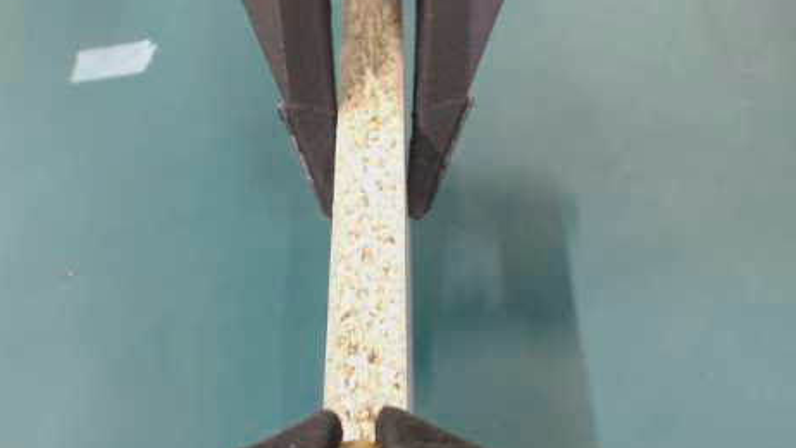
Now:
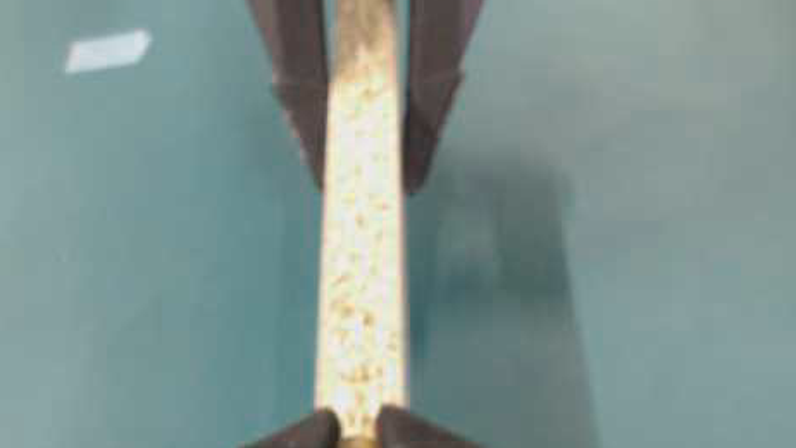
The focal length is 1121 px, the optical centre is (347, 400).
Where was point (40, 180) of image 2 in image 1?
[42, 192]
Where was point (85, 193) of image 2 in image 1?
[87, 207]
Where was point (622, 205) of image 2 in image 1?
[629, 230]
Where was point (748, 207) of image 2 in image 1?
[756, 234]
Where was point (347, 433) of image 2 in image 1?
moved
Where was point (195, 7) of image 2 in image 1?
[201, 18]
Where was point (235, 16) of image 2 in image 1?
[240, 27]
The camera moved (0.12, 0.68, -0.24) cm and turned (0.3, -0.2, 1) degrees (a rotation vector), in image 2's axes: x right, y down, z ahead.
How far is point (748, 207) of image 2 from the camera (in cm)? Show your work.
Match in image 1: (756, 234)
Lens distortion: small
Corrected for the turn = (756, 234) rotated by (-0.3, 0.2, -1) degrees = (757, 233)
Shift in y = 233 − 207 = 26 px
Pixels from centre = 233 − 400 = -167 px
Depth = (focal length × move down − pixels from centre × move ahead) / shift = (1121 × 0.68 − (-167) × (-0.24)) / 26 = (762.28 − 40.08) / 26 = 722.2 / 26 = 27.8 cm
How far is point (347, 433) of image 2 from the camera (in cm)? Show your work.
Match in image 1: it moved, so can't triangulate
Depth ≈ 15.1 cm
